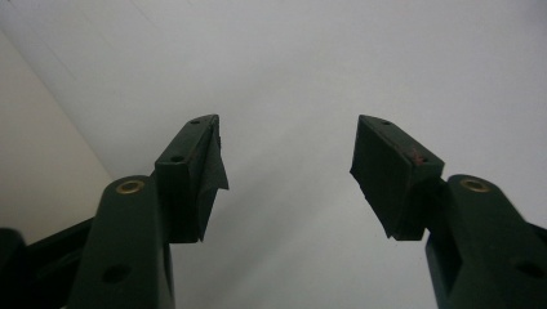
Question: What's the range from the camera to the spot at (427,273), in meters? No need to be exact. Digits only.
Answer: 0.16

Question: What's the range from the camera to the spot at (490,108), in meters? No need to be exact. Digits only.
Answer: 0.20

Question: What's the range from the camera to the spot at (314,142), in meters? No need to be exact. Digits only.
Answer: 0.18

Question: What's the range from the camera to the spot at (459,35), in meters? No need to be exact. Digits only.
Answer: 0.21

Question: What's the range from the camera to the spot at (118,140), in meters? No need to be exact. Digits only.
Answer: 0.16

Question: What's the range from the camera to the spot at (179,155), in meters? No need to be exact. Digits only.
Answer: 0.08

